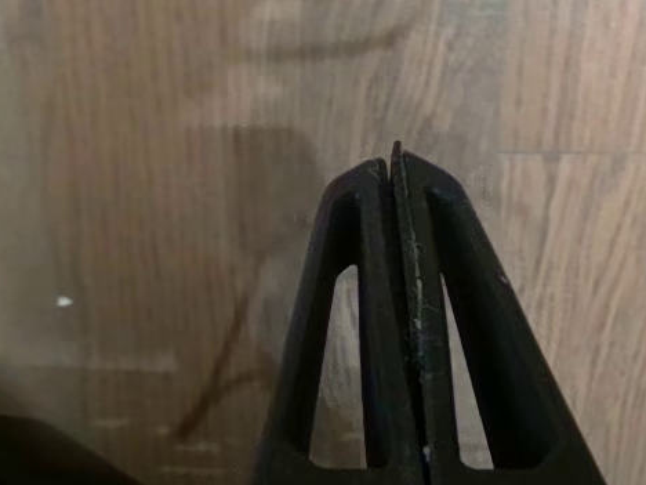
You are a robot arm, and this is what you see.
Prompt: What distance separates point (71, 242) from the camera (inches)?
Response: 20.1 in.

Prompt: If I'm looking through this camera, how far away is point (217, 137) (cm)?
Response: 47.0 cm.

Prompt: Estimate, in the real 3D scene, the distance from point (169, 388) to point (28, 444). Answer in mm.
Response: 113 mm.

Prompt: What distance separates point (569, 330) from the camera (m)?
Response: 0.511 m.

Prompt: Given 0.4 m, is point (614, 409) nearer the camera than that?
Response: No.

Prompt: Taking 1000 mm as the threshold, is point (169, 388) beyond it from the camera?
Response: No.

